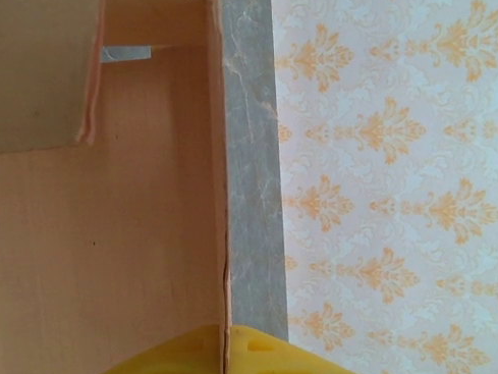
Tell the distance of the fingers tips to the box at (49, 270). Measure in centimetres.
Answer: 6.2 centimetres
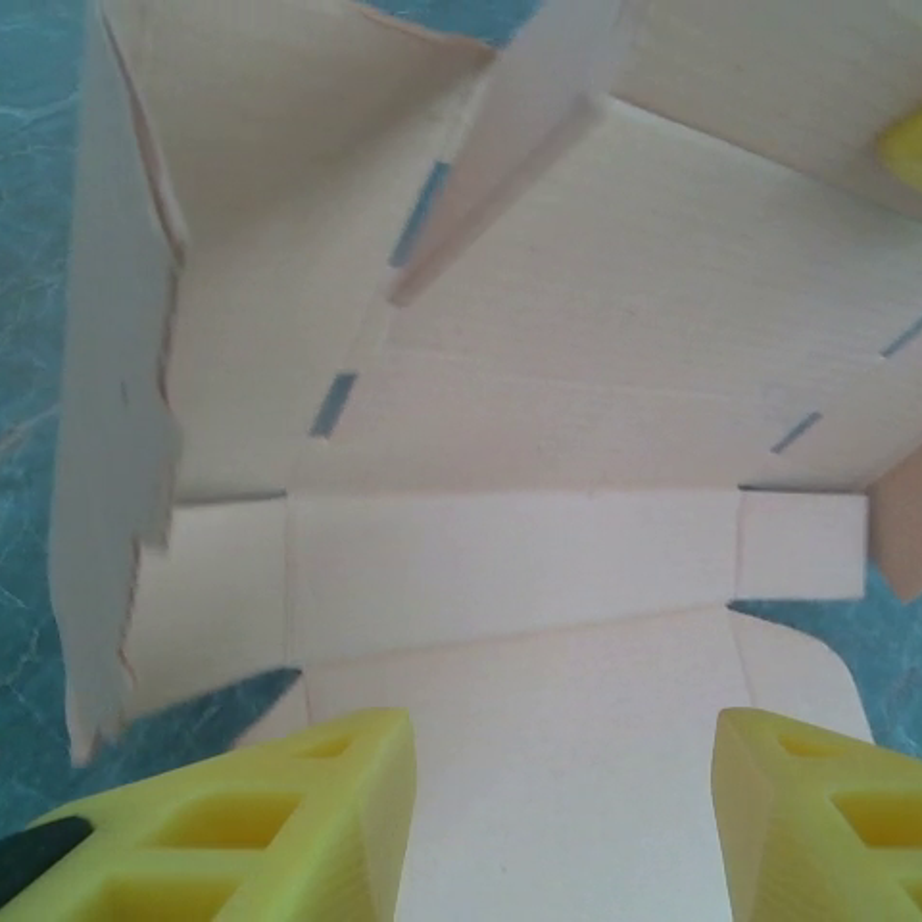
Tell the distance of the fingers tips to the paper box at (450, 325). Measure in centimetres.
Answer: 7.6 centimetres
